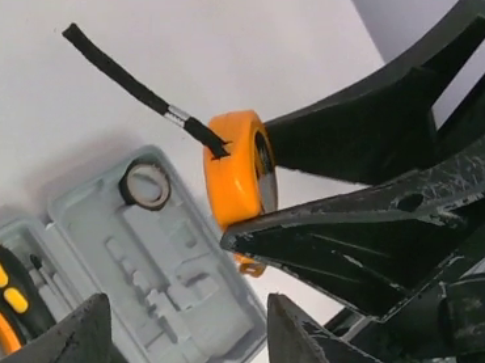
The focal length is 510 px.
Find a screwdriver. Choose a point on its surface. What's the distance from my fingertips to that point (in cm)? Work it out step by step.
Where the fingertips would meet: at (187, 307), depth ≈ 14.9 cm
Screwdriver: at (3, 267), depth ≈ 34.0 cm
Forward = object depth - fingertip depth = 34.0 - 14.9 = 19.1 cm
Right of the fingertips ≈ -12.6 cm
Down from the fingertips ≈ -0.2 cm
Straight-line distance = sqrt(forward^2 + right^2 + down^2) = sqrt(19.1^2 + (-12.6)^2 + (-0.2)^2) = 22.9 cm
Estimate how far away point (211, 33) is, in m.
0.55
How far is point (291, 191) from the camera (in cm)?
54.7
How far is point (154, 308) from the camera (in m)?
0.41
